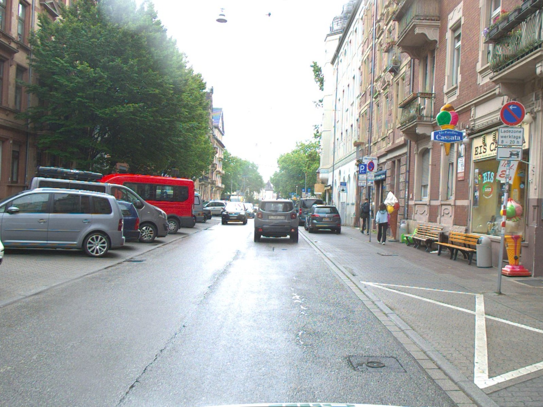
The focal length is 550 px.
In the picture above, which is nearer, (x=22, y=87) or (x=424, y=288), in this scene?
(x=424, y=288)

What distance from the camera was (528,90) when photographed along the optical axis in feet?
42.0

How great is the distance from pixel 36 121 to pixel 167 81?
23.7 ft

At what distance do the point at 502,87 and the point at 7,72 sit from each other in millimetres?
25416

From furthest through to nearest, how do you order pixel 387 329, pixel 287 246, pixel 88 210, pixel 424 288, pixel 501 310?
pixel 287 246 > pixel 88 210 > pixel 424 288 > pixel 501 310 > pixel 387 329

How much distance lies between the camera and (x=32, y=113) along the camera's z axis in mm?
28260

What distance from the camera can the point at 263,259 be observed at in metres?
15.0

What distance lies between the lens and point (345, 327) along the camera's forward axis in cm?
675

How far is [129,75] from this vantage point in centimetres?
2713

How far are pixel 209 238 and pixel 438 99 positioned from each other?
1054 cm

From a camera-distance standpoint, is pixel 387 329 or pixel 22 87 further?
pixel 22 87

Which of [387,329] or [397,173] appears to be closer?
[387,329]

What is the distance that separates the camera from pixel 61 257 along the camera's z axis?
45.6 ft

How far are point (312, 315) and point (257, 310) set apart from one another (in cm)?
84

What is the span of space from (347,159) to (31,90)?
79.5 feet

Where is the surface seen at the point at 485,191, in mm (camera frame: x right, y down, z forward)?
(6068, -321, 15447)

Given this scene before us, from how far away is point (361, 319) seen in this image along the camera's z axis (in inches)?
290

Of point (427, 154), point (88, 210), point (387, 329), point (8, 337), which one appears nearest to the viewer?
point (8, 337)

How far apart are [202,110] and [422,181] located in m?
23.2

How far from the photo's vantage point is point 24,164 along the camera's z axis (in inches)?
1234

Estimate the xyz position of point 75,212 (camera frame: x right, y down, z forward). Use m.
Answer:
(-5.53, 0.25, 15.62)

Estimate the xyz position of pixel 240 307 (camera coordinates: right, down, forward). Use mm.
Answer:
(-450, 1457, 8097)

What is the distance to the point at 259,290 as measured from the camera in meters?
9.67
